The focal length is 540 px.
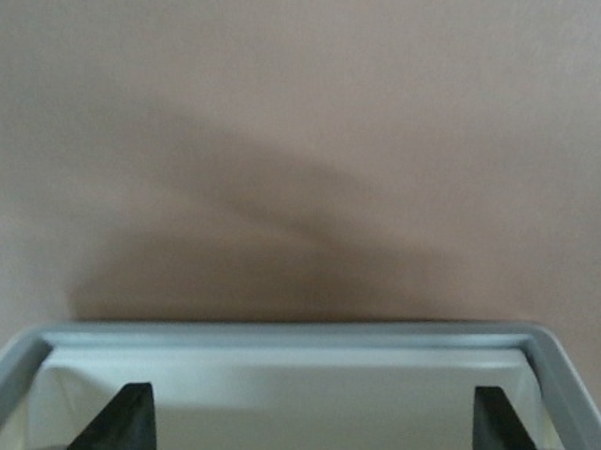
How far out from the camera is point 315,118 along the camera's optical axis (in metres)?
0.246

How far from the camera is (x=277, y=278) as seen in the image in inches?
11.39

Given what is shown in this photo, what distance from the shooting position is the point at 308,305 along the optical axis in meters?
0.295

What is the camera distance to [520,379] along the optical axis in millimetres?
271

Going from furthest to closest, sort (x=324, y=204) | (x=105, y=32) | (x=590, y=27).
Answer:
(x=324, y=204), (x=105, y=32), (x=590, y=27)

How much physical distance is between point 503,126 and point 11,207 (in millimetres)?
244

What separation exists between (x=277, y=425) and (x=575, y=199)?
19.8 centimetres

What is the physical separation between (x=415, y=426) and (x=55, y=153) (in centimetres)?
23.6

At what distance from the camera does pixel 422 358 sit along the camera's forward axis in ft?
0.909

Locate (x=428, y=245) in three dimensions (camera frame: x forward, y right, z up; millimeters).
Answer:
(271, 65, -10)

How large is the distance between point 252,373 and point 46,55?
18.0 cm

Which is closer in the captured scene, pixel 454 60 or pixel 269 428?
pixel 454 60

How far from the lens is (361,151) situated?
0.825ft

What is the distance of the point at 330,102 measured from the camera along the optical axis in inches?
9.54

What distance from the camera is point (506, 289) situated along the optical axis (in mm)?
278

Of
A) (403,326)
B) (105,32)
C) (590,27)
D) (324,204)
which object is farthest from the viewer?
(403,326)

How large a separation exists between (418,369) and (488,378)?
37mm

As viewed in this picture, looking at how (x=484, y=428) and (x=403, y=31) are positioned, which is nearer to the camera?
(x=484, y=428)

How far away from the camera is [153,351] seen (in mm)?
291

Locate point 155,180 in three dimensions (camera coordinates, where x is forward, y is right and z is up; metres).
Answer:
(0.270, -0.070, 0.021)

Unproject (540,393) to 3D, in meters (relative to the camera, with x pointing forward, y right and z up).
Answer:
(0.258, 0.118, -0.083)

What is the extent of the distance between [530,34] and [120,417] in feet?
0.678

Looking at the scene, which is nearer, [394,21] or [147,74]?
[394,21]
